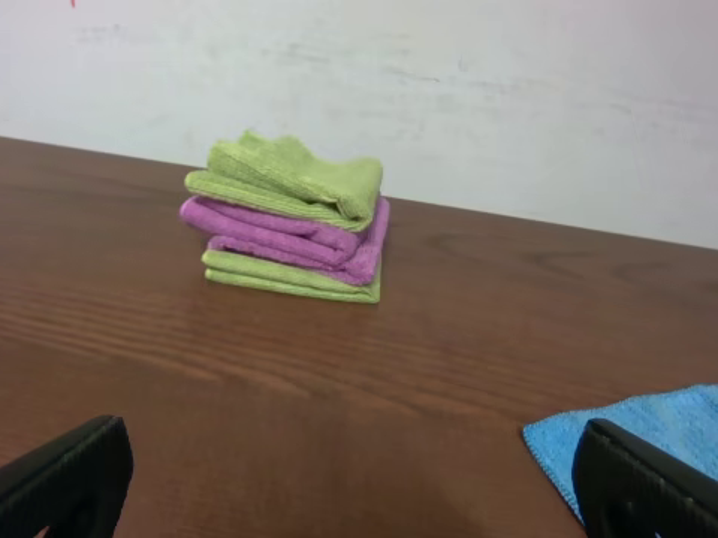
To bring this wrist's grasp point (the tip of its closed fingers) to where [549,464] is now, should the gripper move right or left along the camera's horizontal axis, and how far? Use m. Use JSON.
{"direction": "right", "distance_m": 0.122}

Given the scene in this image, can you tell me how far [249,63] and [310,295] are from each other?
35.4cm

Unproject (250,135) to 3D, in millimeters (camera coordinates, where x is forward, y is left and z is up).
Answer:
(463, 104, 128)

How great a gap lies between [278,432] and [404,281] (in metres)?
0.209

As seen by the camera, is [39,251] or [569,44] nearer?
[39,251]

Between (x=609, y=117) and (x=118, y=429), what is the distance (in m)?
0.643

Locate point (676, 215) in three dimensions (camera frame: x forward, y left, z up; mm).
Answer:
(630, -409, 68)

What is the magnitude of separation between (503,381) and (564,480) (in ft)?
0.272

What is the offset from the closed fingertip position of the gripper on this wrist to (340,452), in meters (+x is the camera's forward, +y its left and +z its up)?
(0.195, 0.008, -0.076)

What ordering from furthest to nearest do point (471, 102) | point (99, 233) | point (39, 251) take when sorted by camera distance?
1. point (471, 102)
2. point (99, 233)
3. point (39, 251)

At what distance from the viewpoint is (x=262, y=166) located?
1.271 ft

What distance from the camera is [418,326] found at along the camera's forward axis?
40.6cm

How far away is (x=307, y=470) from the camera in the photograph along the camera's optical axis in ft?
0.910

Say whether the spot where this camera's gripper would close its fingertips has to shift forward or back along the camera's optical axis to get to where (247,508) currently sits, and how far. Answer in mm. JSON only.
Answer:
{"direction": "forward", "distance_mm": 158}

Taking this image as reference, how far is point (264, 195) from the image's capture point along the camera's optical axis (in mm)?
391

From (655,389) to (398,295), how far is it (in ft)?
0.707

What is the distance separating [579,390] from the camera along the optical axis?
0.364m

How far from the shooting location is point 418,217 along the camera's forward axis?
1.929ft

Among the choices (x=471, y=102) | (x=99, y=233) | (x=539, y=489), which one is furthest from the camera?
(x=471, y=102)

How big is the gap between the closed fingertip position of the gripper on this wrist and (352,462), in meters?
0.207

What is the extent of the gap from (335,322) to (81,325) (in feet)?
0.631

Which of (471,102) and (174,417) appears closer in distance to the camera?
(174,417)

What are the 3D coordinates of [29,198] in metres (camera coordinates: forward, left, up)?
(0.511, 0.356, 0.077)

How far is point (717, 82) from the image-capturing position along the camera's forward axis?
1.830 feet

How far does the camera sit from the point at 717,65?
0.550 metres

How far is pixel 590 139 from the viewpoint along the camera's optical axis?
603 millimetres

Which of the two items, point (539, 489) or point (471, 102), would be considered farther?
point (471, 102)
